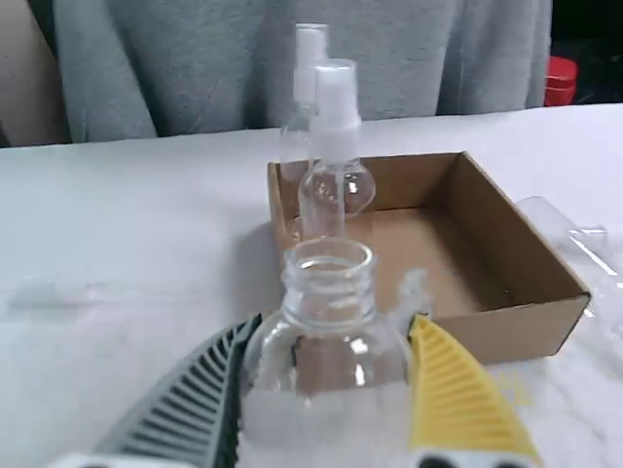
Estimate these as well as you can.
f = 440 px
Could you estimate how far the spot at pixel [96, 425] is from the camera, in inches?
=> 9.3 in
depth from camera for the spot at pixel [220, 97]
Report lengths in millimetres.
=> 499 mm
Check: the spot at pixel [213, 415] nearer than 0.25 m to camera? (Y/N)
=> Y
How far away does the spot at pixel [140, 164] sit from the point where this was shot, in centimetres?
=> 45.9 cm
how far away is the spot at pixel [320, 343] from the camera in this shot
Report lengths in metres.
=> 0.131 m
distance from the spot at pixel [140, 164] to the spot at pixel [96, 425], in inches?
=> 11.4 in
